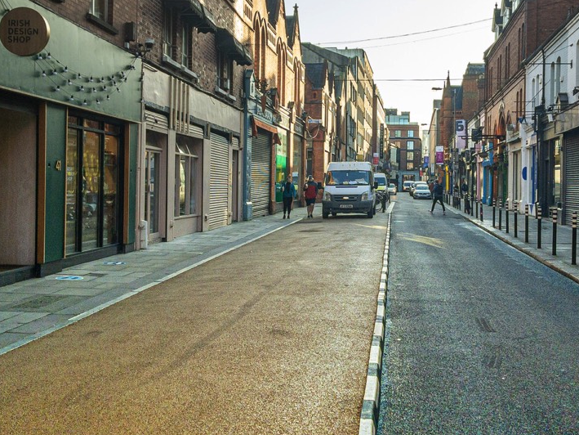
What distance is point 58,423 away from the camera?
448cm

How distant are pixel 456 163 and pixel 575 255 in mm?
58041

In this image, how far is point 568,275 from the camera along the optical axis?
36.7ft

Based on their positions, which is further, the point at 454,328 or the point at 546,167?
the point at 546,167

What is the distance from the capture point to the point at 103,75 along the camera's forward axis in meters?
13.1

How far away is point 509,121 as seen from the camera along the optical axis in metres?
35.5

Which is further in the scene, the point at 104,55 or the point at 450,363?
the point at 104,55

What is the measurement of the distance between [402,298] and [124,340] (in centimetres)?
412

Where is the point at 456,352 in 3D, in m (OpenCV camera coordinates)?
(1.62, 1.29, 6.30)

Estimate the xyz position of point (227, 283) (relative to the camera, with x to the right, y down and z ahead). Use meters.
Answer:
(-0.93, 1.00, 10.28)

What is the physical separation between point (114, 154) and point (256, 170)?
13.9 meters

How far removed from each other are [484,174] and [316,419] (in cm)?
4510

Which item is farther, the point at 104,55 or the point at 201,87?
the point at 201,87

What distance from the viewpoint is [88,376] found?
554 centimetres

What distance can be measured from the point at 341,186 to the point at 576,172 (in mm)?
10282

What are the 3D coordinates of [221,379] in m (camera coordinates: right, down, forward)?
(-0.52, 1.27, 5.33)

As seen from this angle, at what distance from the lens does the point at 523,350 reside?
6320 mm

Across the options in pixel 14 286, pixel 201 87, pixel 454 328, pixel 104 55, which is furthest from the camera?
pixel 201 87

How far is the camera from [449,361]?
19.7 feet

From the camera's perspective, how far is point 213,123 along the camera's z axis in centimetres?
2112

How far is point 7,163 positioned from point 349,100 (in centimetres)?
6139

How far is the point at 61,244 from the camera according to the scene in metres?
11.7

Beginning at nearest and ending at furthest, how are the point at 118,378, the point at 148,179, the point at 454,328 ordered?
1. the point at 118,378
2. the point at 454,328
3. the point at 148,179
